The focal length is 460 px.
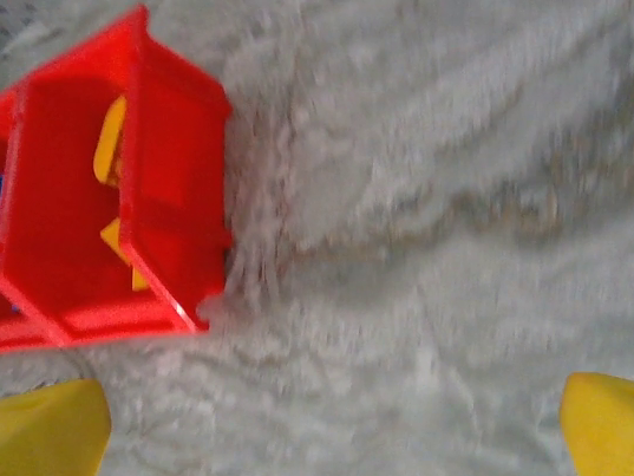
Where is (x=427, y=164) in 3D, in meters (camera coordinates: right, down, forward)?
(0.056, -0.037, 0.231)

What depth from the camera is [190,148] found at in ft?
0.91

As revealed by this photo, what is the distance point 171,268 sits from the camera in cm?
24.4

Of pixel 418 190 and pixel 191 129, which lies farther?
pixel 191 129

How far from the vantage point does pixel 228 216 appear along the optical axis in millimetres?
298

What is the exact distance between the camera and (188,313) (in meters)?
0.25

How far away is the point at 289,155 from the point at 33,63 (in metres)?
0.38

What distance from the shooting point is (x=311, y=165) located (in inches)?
10.62

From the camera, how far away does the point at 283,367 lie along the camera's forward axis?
25.4cm

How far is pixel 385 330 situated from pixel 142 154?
153 millimetres

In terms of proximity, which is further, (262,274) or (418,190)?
(262,274)

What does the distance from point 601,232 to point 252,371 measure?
190 millimetres

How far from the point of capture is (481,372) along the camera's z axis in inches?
7.87

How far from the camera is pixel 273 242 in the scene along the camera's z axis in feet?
0.90

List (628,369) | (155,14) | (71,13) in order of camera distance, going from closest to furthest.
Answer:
(628,369)
(155,14)
(71,13)

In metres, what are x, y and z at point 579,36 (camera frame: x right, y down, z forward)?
(0.119, -0.092, 0.203)

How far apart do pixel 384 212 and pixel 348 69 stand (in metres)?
0.09

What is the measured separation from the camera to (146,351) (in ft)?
1.03

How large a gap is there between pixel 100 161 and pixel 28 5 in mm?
351

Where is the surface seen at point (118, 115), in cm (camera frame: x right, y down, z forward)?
(-13.9, -8.6, 32.3)

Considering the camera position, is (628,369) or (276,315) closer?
(628,369)

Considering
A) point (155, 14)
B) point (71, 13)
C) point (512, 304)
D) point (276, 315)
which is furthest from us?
point (71, 13)

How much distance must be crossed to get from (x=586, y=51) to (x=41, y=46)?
20.40 inches
